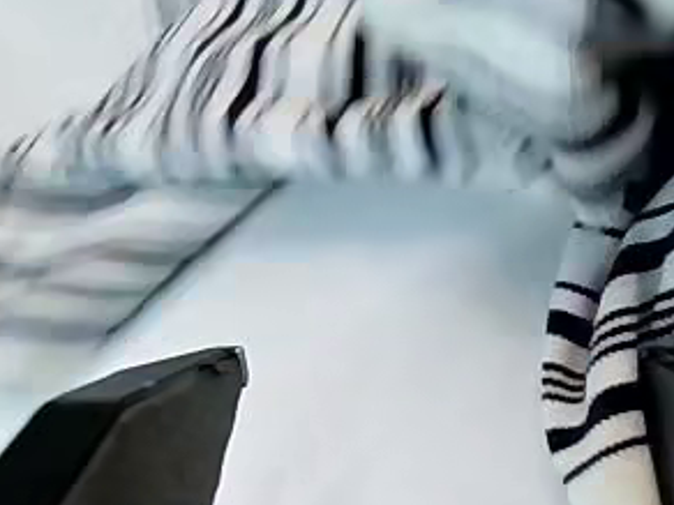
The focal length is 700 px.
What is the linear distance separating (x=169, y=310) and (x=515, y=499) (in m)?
0.102

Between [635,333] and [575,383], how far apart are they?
0.036 feet

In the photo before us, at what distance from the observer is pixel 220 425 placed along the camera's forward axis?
0.094 metres

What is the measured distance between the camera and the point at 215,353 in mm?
96

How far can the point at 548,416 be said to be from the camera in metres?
0.096

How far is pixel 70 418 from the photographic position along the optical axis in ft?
0.236

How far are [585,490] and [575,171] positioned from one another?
4.3 cm

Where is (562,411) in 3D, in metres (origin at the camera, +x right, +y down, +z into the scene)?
(0.031, 0.022, 0.093)

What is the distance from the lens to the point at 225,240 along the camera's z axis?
17.4 cm

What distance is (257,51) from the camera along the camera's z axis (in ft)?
0.551

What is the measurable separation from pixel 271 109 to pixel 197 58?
0.036 meters

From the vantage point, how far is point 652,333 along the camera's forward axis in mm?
87

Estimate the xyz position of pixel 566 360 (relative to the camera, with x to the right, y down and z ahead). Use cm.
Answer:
(3.2, 1.5, 9.4)

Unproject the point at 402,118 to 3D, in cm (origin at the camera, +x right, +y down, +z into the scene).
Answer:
(1.2, -2.3, 12.4)

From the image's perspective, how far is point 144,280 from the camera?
0.181 metres

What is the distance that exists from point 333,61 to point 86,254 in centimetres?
8.8

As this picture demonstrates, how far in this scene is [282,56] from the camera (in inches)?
6.33

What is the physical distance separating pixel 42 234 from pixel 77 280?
0.082 feet
